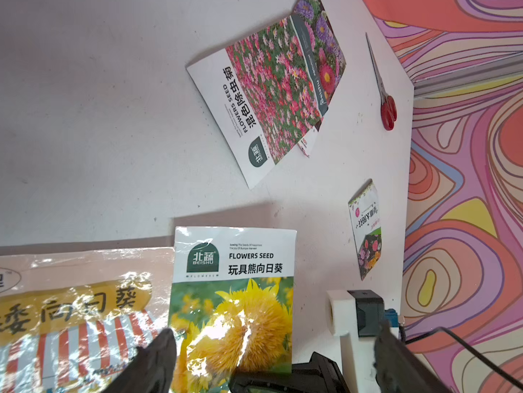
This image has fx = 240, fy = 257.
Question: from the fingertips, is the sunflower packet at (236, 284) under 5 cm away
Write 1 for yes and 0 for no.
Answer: 0

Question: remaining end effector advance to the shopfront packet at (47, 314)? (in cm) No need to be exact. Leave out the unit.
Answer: 3

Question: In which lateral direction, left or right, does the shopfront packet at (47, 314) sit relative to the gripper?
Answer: left

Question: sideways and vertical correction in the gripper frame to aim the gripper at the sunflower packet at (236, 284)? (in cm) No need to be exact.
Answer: left: 3 / down: 7

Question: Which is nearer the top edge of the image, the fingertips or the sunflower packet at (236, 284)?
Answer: the sunflower packet at (236, 284)

